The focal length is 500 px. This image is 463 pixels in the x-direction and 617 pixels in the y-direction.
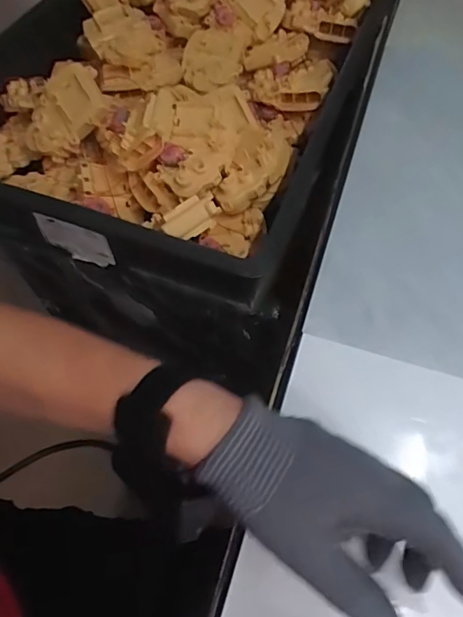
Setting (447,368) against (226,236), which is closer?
(447,368)

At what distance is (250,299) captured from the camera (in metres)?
0.458

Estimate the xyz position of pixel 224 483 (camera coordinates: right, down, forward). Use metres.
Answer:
(-0.003, 0.083, 0.241)

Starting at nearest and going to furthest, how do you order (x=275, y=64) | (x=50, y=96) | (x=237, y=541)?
(x=237, y=541) < (x=50, y=96) < (x=275, y=64)

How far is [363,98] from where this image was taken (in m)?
0.525

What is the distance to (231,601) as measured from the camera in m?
0.300

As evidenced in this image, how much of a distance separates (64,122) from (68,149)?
2.8cm

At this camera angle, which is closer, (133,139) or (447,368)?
(447,368)

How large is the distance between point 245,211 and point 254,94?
6.72 inches

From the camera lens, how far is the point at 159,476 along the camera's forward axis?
300 mm

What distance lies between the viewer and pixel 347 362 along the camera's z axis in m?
0.375

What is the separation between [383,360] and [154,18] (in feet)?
1.677

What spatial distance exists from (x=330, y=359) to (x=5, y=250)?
1.249 ft

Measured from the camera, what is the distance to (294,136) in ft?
1.803

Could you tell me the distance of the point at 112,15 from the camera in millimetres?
571

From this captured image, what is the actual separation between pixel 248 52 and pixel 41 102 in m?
0.255

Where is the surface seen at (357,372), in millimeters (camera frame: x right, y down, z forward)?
(93, 47, 372)

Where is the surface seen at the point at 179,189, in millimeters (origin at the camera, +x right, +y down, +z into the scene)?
(-50, -114, 467)

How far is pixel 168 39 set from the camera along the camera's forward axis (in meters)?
0.627

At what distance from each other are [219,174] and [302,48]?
25.2cm

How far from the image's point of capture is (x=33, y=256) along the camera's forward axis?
1.731 feet

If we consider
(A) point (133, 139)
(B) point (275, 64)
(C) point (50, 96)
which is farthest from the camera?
(B) point (275, 64)
